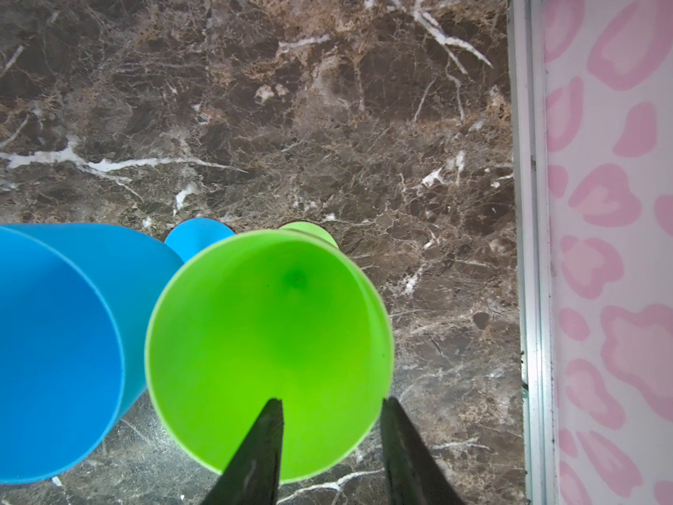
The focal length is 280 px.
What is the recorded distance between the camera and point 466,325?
276 millimetres

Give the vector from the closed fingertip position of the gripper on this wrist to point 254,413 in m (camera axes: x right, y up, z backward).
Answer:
(-0.032, -0.013, -0.025)

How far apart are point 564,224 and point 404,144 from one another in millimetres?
200

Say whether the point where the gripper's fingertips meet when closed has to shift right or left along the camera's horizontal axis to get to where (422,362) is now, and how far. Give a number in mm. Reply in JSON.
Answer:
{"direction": "right", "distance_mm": 87}

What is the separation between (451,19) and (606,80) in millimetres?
140

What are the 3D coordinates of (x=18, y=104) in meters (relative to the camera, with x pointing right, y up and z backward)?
(-0.260, 0.113, -0.225)

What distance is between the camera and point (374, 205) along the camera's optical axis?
0.255 metres

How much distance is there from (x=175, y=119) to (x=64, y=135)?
9.2cm

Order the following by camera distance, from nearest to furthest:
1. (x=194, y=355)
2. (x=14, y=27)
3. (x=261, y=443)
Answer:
(x=261, y=443) < (x=194, y=355) < (x=14, y=27)

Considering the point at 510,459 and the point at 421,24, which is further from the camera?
the point at 510,459

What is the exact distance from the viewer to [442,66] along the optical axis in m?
0.243

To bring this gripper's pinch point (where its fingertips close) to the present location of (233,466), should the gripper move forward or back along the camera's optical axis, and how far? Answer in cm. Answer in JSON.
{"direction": "back", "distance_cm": 2.9}

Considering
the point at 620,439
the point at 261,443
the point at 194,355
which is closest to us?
the point at 261,443

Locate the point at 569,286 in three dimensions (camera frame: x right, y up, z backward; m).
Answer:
(0.252, -0.035, -0.312)

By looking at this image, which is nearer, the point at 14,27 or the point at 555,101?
the point at 14,27

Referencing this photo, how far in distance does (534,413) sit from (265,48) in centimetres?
43.5

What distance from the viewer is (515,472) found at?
0.994 ft

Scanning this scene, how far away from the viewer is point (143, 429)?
26.9 cm

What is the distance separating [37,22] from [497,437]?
0.540m

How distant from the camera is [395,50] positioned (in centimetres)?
23.8

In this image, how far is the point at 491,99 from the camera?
0.816 feet

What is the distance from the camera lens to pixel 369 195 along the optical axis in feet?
0.831

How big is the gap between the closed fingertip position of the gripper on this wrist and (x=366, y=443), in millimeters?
236

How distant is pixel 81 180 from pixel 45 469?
8.82 inches

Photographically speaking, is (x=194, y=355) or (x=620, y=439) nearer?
(x=194, y=355)

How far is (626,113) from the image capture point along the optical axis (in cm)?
23.3

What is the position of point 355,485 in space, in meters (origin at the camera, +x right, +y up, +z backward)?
(0.019, -0.227, -0.293)
